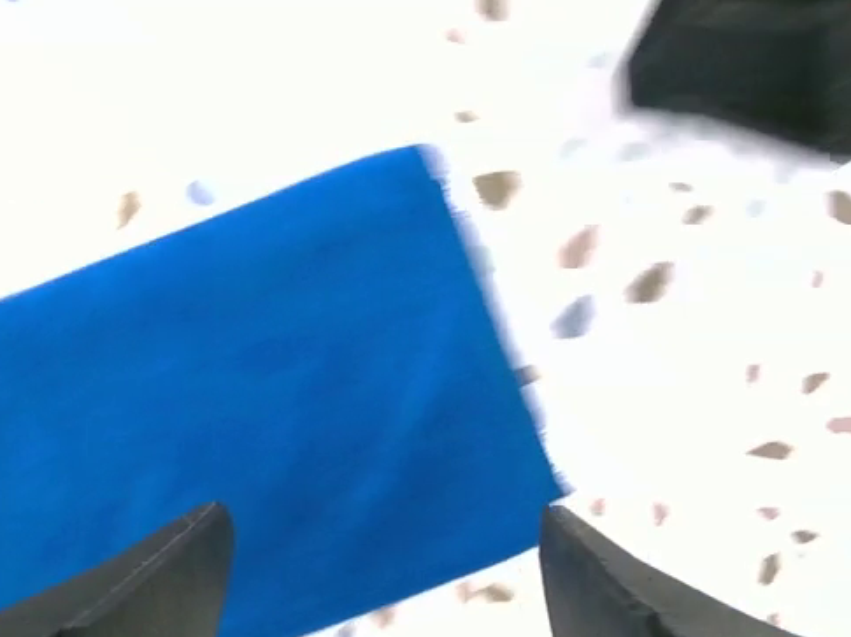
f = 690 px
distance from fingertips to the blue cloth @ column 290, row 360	11 centimeters
